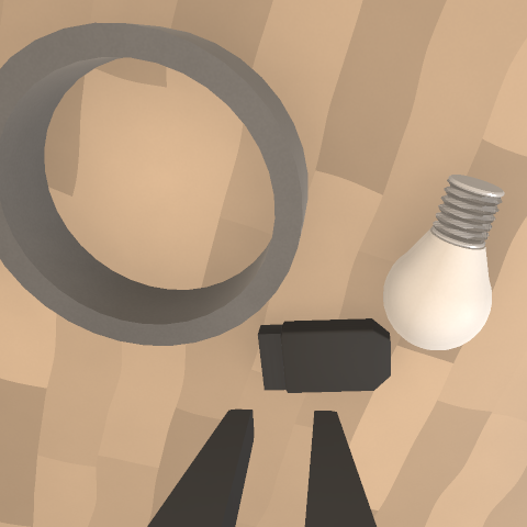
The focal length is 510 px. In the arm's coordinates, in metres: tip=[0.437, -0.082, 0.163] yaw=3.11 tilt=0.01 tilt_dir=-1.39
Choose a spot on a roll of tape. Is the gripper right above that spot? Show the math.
Roll of tape: at (46, 235)
Going straight down, the gripper lands at: (311, 255)
Error right in the picture ~ -0.081 m
Error up in the picture ~ 0.009 m
Picture right, in the arm's axes = (cos(yaw), sin(yaw)) = (cos(3.11), sin(3.11)) = (-1.000, 0.032)
Picture up, in the arm's axes = (-sin(yaw), cos(yaw)) = (-0.032, -1.000)
Move = error right * picture right + error up * picture up = -0.081 * (-1.000, 0.032) + 0.009 * (-0.032, -1.000) = (0.081, -0.012) m
Goal = tip + move = (0.437, -0.082) + (0.081, -0.012) = (0.518, -0.094) m
Distance to move = sqrt(0.081**2 + (-0.012)**2) = 0.082 m
Lined up (within 0.02 m)? 0.082 >= 0.02, so no
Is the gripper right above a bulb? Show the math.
Bulb: at (446, 271)
Going straight down, the gripper lands at: (311, 255)
Error right in the picture ~ 0.040 m
Error up in the picture ~ 0.007 m, ignoring height (the point only appears below the landing spot because of the viewpoint)
Picture right, in the arm's axes = (cos(yaw), sin(yaw)) = (cos(3.11), sin(3.11)) = (-1.000, 0.032)
Picture up, in the arm's axes = (-sin(yaw), cos(yaw)) = (-0.032, -1.000)
Move = error right * picture right + error up * picture up = 0.040 * (-1.000, 0.032) + 0.007 * (-0.032, -1.000) = (-0.040, -0.006) m
Goal = tip + move = (0.437, -0.082) + (-0.040, -0.006) = (0.397, -0.088) m
Distance to move = sqrt((-0.040)**2 + (-0.006)**2) = 0.040 m
Lined up (within 0.02 m)? 0.040 >= 0.02, so no
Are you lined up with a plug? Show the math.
Plug: at (324, 356)
Going straight down, the gripper lands at: (311, 255)
Error right in the picture ~ 0.005 m
Error up in the picture ~ -0.034 m
Picture right, in the arm's axes = (cos(yaw), sin(yaw)) = (cos(3.11), sin(3.11)) = (-1.000, 0.032)
Picture up, in the arm's axes = (-sin(yaw), cos(yaw)) = (-0.032, -1.000)
Move = error right * picture right + error up * picture up = 0.005 * (-1.000, 0.032) + (-0.034) * (-0.032, -1.000) = (-0.004, 0.034) m
Goal = tip + move = (0.437, -0.082) + (-0.004, 0.034) = (0.433, -0.048) m
Distance to move = sqrt((-0.004)**2 + 0.034**2) = 0.034 m
Lined up (within 0.02 m)? 0.034 >= 0.02, so no
